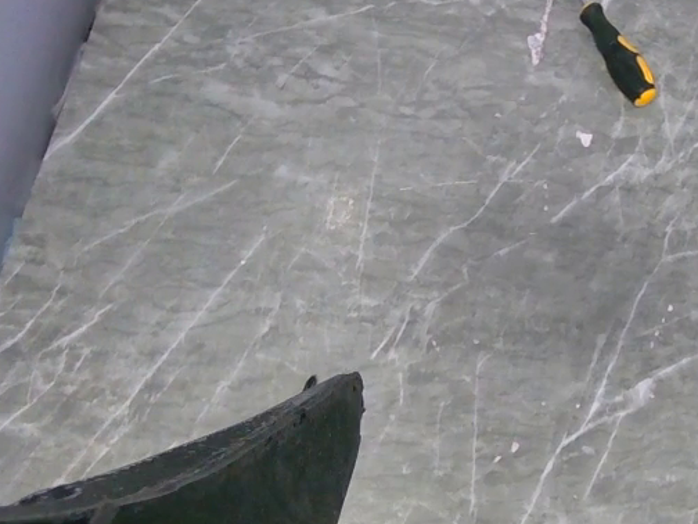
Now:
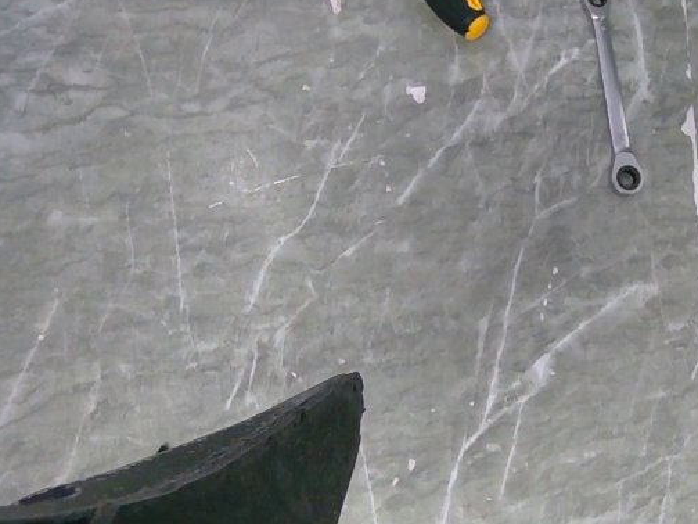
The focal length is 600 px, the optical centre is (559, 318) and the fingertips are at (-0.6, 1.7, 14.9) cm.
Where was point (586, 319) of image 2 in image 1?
[689, 356]
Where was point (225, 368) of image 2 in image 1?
[379, 323]
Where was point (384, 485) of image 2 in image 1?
[487, 460]
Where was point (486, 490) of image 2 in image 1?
[574, 487]
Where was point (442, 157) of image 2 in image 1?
[594, 193]
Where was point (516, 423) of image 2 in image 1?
[612, 433]
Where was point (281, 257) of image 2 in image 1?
[447, 242]
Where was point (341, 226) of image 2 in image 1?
[501, 229]
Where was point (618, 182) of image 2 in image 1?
out of view
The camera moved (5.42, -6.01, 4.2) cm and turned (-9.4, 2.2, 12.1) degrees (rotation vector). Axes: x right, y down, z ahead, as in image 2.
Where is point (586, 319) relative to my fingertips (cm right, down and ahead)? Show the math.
In image 1: (689, 356)
Lens distortion: small
Without the rotation = (689, 356) rotated by (9.4, -2.2, -12.1) degrees = (661, 232)
Disparity in y = 232 - 319 = -87 px
Pixels from centre = 232 - 318 = -86 px
Depth = (focal length · move down - pixels from centre · move ahead) / disparity = (600 · (-6.01) - (-86) · 4.2) / (-87) = (-3606 - (-361.2)) / (-87) = -3244.8 / (-87) = 37.3 cm
Right of the camera = (x - centre x) · depth / focal length = (586 - 559) · 37.3 / 600 = 1.7 cm
Down from the camera = (y - centre y) · depth / focal length = (319 - 318) · 37.3 / 600 = 0.1 cm
From the fingertips = (right, down, depth) - fingertips = (1.7, 0.1, 37.3) - (-0.6, 1.7, 14.9) = (2.3, -1.6, 22.4) cm
Would closing now pinch that exact spot? no
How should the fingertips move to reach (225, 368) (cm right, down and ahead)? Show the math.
In image 1: (379, 323)
Lens distortion: small
Without the rotation = (379, 323) rotated by (9.4, -2.2, -12.1) degrees = (347, 265)
Disparity in x = 347 - 225 = 122 px
Pixels from centre = 347 - 559 = -212 px
Depth = (focal length · move right - pixels from centre · move ahead) / disparity = (600 · 5.42 - (-212) · 4.2) / 122 = (3252 - (-890.4)) / 122 = 4142.4 / 122 = 34.0 cm
Right of the camera ≈ -19.2 cm
Down from the camera ≈ 2.8 cm
From the fingertips = (right, down, depth) - fingertips = (-19.2, 2.8, 34.0) - (-0.6, 1.7, 14.9) = (-18.6, 1.1, 19.1) cm
Would closing now pinch that exact spot? no
